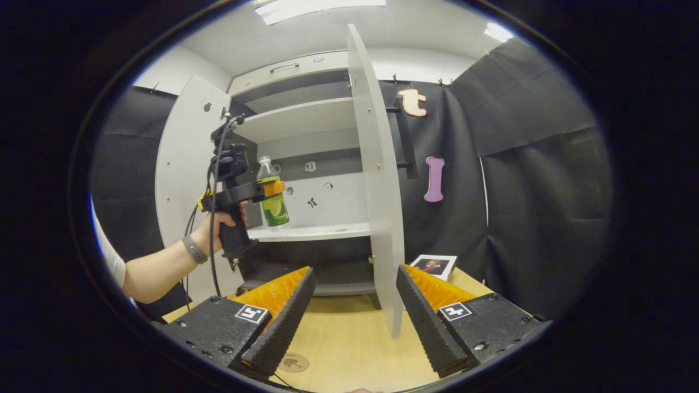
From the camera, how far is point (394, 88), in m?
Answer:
Approximately 0.937 m.
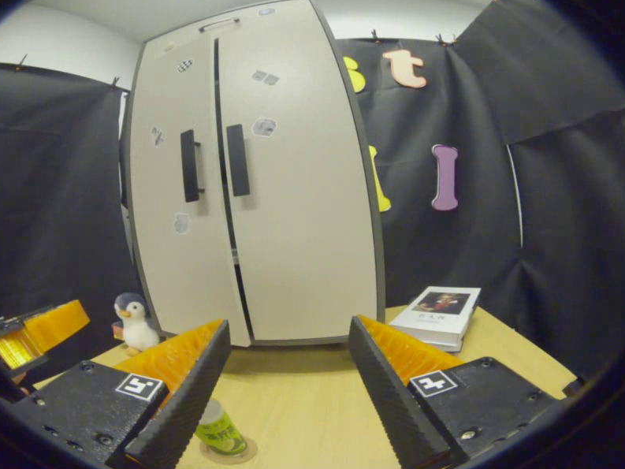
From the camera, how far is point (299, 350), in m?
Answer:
Approximately 0.579 m.
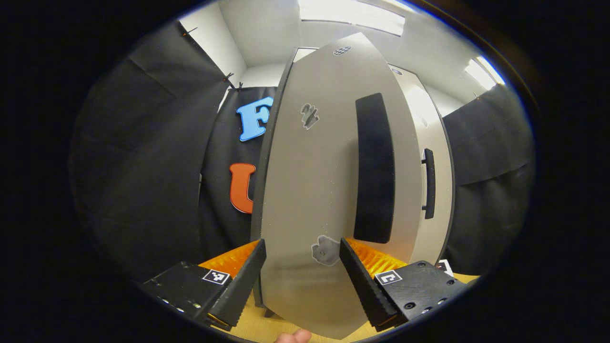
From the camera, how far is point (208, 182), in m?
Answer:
Approximately 0.668 m.
